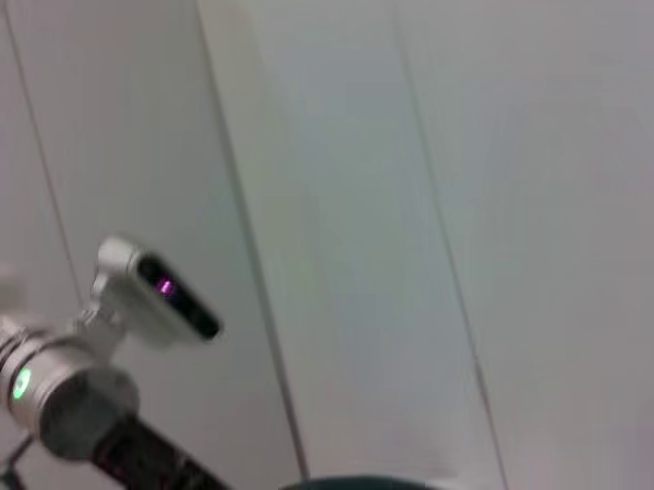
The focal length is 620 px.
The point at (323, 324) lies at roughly 107.1 cm from the camera.
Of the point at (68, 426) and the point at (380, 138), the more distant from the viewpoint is the point at (380, 138).
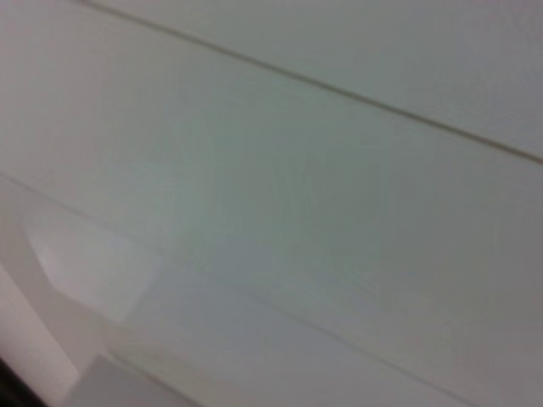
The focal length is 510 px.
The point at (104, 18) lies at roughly 46.7 cm from the camera.
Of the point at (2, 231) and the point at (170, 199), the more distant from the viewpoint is the point at (2, 231).
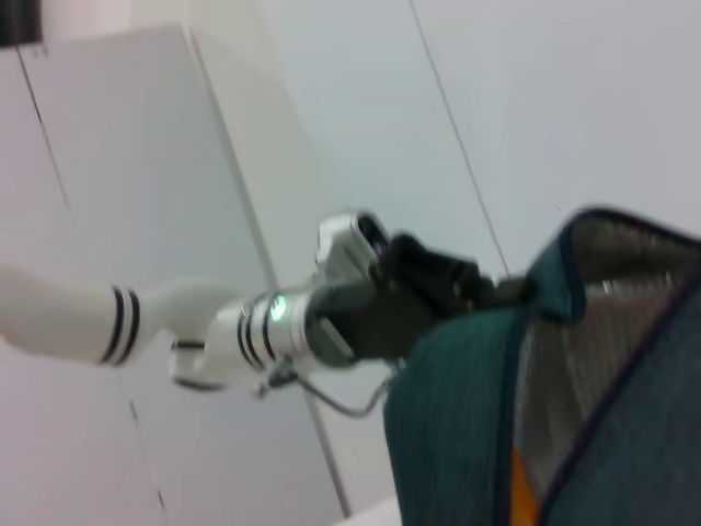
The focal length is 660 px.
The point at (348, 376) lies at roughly 134.3 cm from the camera.
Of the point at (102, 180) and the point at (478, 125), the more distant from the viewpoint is the point at (102, 180).
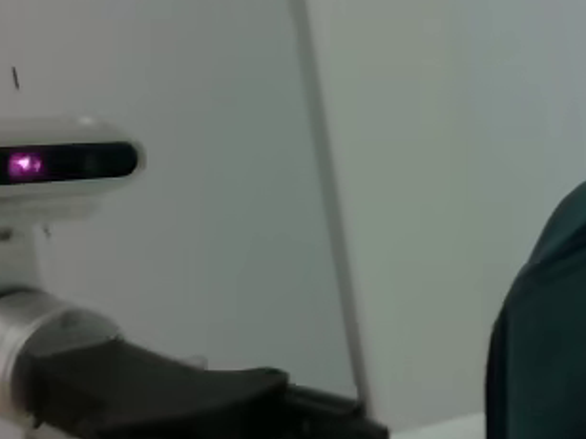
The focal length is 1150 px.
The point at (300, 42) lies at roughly 161.4 cm from the camera.
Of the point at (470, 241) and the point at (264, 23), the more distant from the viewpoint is the point at (264, 23).
